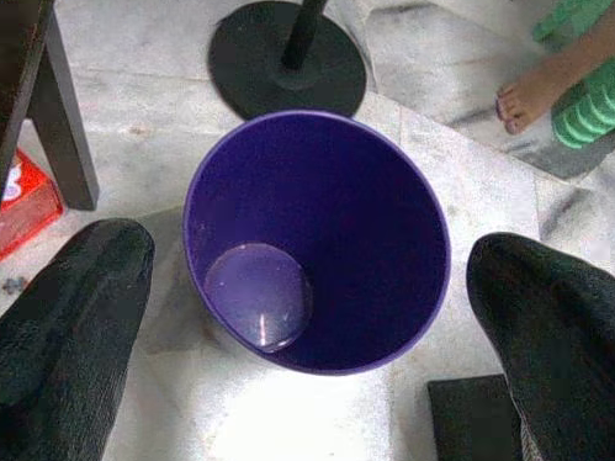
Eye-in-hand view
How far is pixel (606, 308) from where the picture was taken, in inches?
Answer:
Estimated at 2.8 inches.
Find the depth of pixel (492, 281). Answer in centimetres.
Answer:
The camera is 9.7 centimetres from pixel (492, 281).
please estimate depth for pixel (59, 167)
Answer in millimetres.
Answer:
Roughly 590 millimetres from the viewpoint.
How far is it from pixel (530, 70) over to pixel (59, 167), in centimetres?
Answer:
Around 88.6 centimetres.
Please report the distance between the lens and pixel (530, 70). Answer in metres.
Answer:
Somewhere near 1.012 metres.
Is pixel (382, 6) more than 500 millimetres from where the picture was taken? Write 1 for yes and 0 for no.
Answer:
1
